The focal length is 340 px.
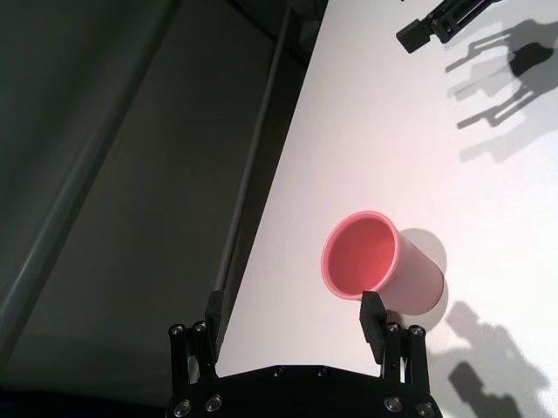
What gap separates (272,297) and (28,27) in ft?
2.900

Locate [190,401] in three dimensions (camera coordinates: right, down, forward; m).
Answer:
(-0.026, 0.059, 0.103)

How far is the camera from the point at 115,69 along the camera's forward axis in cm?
93.0

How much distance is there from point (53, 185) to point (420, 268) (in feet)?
2.629

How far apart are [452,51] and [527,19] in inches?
2.70

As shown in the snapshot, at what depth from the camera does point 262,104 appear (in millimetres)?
1030

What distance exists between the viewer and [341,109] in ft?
1.600

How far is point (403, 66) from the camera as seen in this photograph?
1.392 ft

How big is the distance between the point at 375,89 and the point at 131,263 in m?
0.682

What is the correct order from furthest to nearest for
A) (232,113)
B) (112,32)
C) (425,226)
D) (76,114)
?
1. (232,113)
2. (112,32)
3. (76,114)
4. (425,226)

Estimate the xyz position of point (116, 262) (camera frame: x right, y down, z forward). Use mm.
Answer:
(-379, 129, 808)

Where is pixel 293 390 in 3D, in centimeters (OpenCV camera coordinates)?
(0.5, 5.6, 10.5)

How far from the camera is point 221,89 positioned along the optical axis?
1.165 meters

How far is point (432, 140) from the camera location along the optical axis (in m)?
0.341

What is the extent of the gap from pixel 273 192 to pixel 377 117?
0.626 feet

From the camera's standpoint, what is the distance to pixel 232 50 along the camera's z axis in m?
1.242

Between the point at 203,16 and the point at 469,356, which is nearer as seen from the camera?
the point at 469,356

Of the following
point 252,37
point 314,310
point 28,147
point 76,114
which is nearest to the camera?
point 314,310

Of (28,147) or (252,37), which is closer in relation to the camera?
(28,147)

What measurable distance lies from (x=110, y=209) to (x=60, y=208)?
0.253 m

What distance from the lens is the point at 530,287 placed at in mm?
227

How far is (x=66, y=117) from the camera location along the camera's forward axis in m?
0.816

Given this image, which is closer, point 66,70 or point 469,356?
point 469,356
